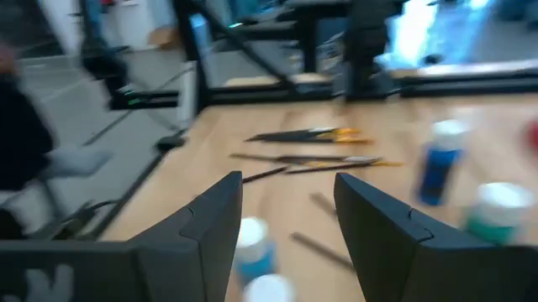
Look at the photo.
Is the small blue bottle at (x=445, y=149) positioned to the left or right of the gripper in this frame? Answer in a sentence.
To grasp the small blue bottle at (x=445, y=149), the jaws have to slide right.

For the fingers to point straight at the white cap at (x=270, y=288), how much horizontal and vertical travel is needed? Answer in a sentence.
In the wrist camera view, aligning the jaws with the white cap at (x=270, y=288) takes a move of 0.9 centimetres to the left and 7.6 centimetres down.

What distance separates the small blue bottle at (x=445, y=149) from the camera? Answer in a sentence.
The distance from the camera to the small blue bottle at (x=445, y=149) is 28.0 centimetres.

What's the depth of the white cap at (x=270, y=288) in this frame? Answer in a sentence.
The camera depth at the white cap at (x=270, y=288) is 16.0 centimetres.

